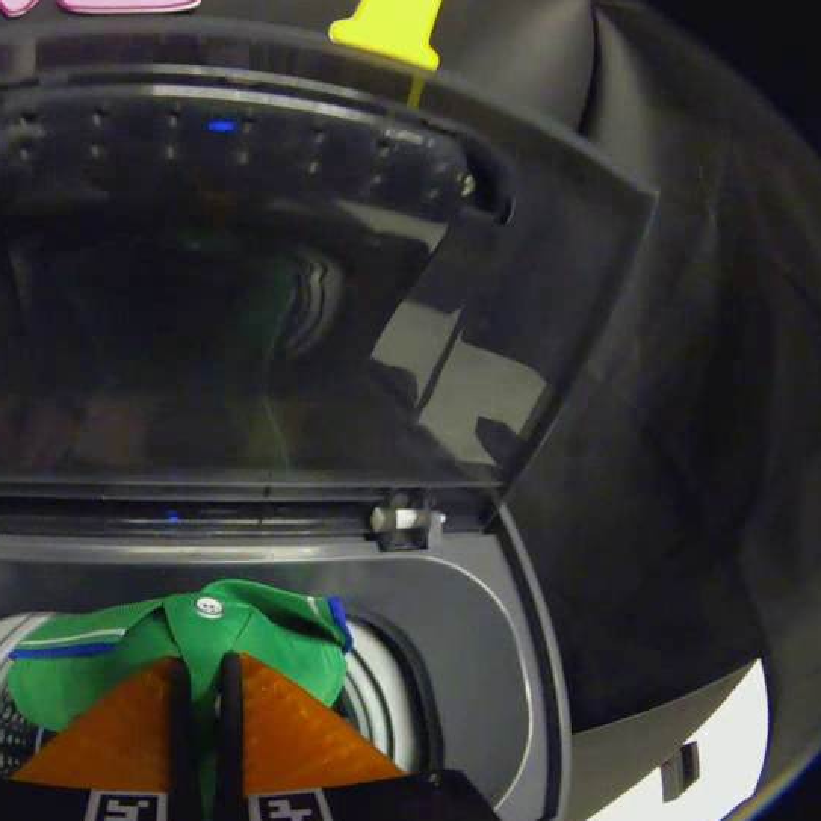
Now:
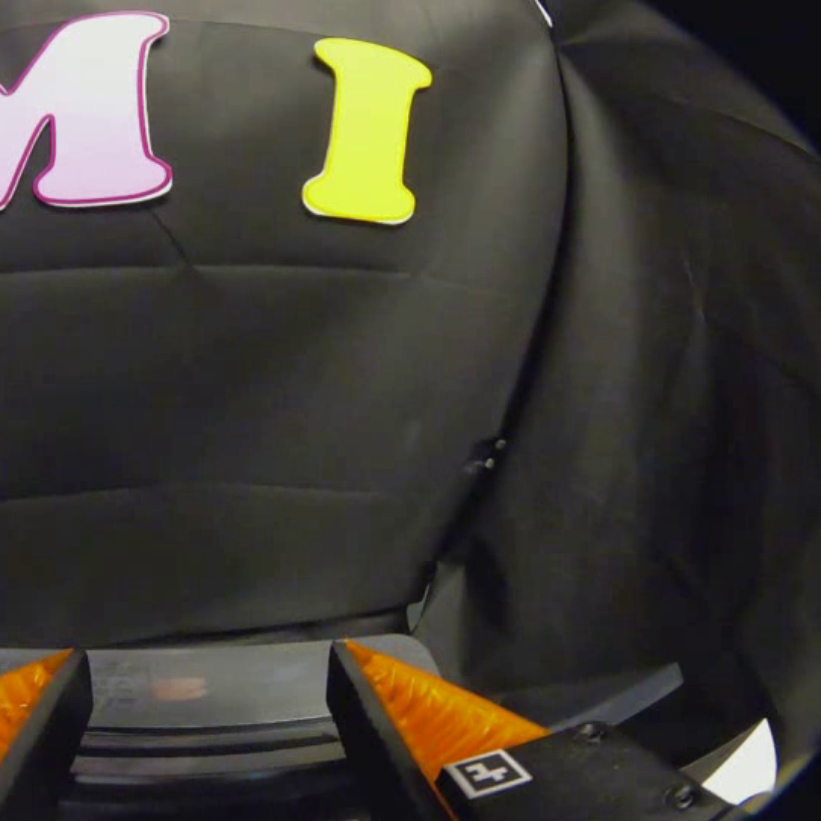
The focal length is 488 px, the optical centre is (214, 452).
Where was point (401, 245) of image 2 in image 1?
[420, 89]
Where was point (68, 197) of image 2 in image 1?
[93, 4]
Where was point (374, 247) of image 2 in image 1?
[393, 84]
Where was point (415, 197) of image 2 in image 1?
[439, 57]
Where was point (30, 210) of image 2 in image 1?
[50, 15]
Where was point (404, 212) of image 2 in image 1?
[428, 64]
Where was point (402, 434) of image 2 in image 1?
hidden
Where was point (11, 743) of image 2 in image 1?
on the gripper
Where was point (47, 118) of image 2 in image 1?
out of view
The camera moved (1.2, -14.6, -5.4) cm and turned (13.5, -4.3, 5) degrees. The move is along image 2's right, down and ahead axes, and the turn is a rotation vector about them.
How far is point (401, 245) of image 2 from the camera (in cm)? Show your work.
Same point in image 1: (420, 89)
Lens distortion: too large to triangulate
Estimated depth ≈ 55.9 cm
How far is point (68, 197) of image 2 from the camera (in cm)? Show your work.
Same point in image 1: (93, 4)
Lens distortion: too large to triangulate
Estimated depth ≈ 46.4 cm
